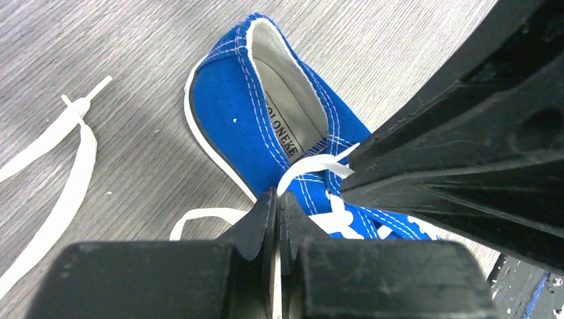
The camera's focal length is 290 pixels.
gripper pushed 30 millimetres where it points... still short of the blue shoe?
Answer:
No.
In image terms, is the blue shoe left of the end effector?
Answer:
Yes.
